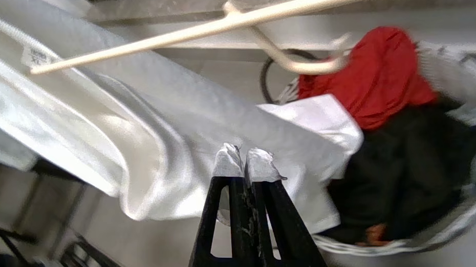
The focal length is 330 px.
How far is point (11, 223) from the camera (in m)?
1.596
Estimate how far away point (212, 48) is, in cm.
109.6
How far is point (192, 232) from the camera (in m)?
1.068
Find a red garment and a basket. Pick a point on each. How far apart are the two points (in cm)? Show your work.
Red garment: pixel (378, 85), depth ~ 49.7 cm
Basket: pixel (457, 75), depth ~ 47.3 cm
Offset in the image plane ~ 10.4 cm
Depth offset = 49.7 - 47.3 = 2.4 cm
Total distance = sqrt(offset in the image plane**2 + depth offset**2) = sqrt(10.4**2 + 2.4**2) = 10.7 cm
